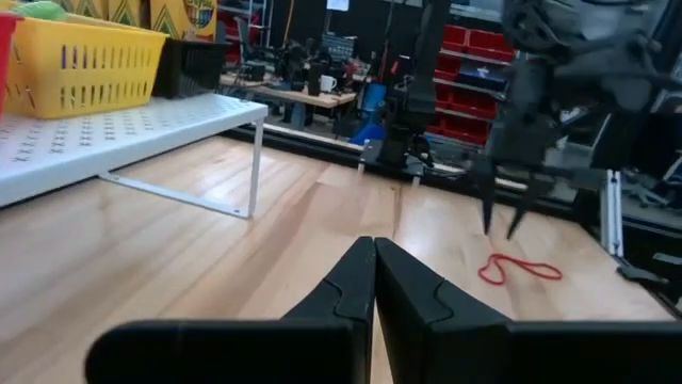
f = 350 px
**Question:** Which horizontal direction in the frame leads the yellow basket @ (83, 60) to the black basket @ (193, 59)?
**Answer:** right

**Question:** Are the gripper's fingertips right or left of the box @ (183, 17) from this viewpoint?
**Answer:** right

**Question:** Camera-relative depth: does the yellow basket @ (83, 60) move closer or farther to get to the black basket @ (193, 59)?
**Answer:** farther

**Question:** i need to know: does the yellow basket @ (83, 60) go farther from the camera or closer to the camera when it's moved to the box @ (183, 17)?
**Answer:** farther

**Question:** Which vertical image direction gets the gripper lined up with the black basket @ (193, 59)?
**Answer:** up

